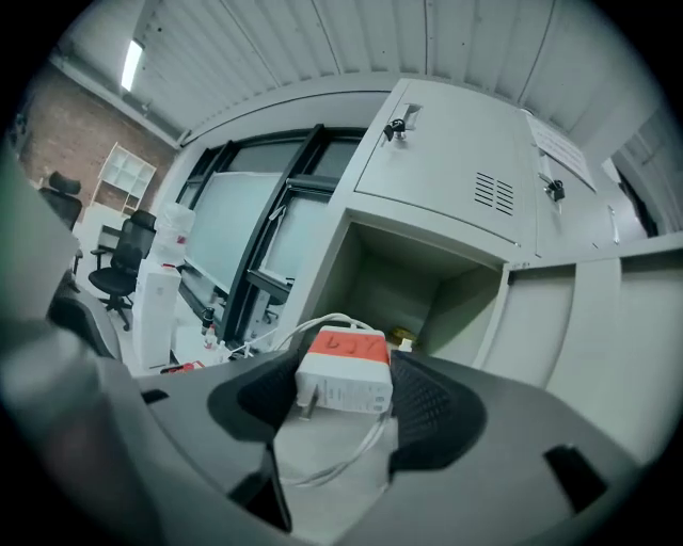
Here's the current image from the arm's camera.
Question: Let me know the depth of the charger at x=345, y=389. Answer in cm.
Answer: About 7.6 centimeters from the camera.

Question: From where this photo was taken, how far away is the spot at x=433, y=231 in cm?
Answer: Around 19.4 centimeters.

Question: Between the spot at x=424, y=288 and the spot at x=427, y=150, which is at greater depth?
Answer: the spot at x=424, y=288

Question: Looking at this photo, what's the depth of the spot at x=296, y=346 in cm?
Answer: The spot at x=296, y=346 sits about 23.5 centimeters away.

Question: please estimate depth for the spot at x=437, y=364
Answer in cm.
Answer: Around 6.4 centimeters.

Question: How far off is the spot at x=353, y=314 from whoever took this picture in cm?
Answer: The spot at x=353, y=314 sits about 61.3 centimeters away.

